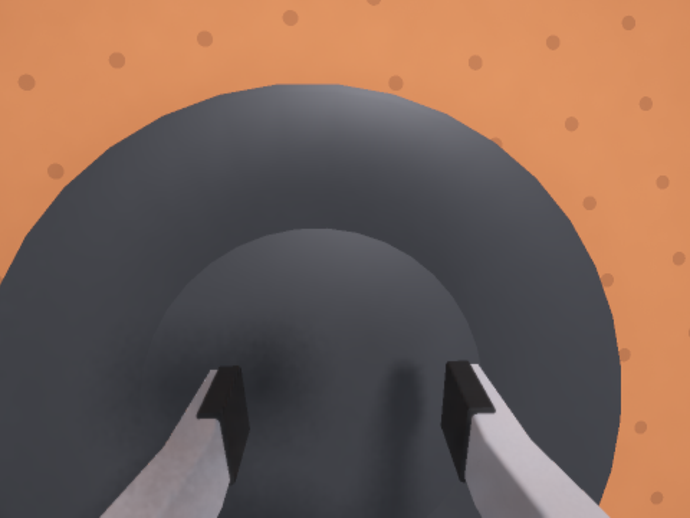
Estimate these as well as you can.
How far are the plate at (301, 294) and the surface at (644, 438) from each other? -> 16.1 cm.
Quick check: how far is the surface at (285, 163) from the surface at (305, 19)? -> 5.8 cm.
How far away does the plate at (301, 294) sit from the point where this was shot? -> 14.0 cm.
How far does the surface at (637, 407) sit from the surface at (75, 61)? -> 26.5 cm.
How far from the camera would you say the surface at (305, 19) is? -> 14.0 cm.
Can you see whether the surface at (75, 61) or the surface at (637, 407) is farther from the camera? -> The surface at (637, 407).
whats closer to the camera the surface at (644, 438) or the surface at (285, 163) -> The surface at (285, 163).
